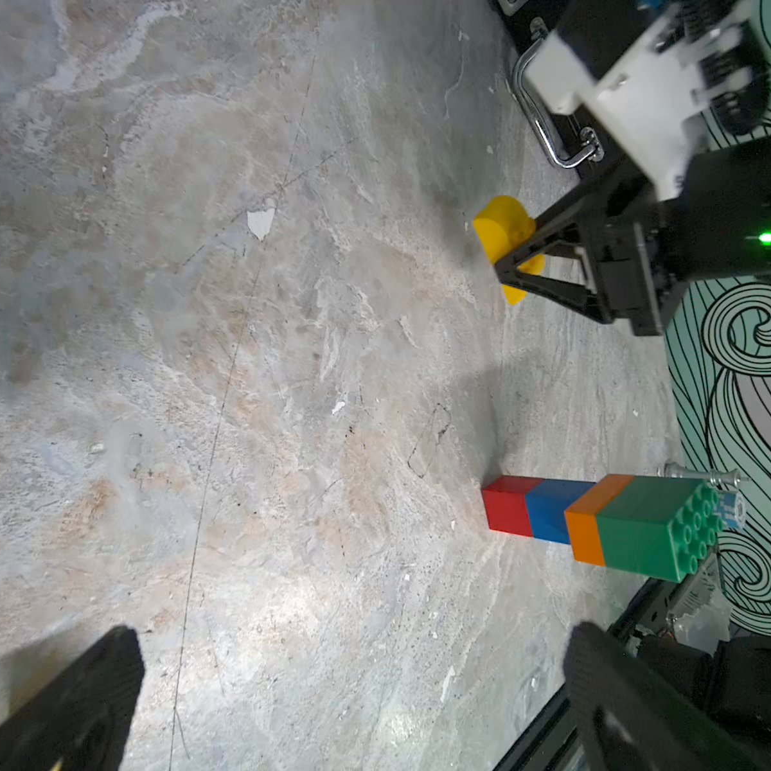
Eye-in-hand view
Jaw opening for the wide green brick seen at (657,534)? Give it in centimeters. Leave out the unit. 6.8
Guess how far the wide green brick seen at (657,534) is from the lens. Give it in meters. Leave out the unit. 0.236
